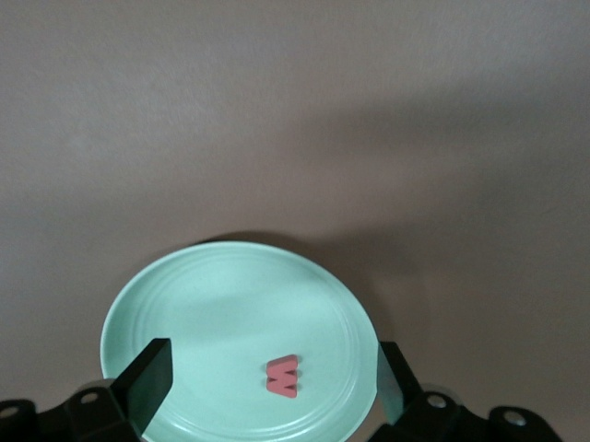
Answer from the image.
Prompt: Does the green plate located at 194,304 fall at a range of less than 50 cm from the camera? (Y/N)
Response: Y.

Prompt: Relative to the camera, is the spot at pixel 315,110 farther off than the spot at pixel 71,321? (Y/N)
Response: N.

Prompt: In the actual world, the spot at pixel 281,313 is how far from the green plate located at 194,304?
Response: ~6.5 cm.

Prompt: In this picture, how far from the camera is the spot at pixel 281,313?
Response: ~26.5 cm.

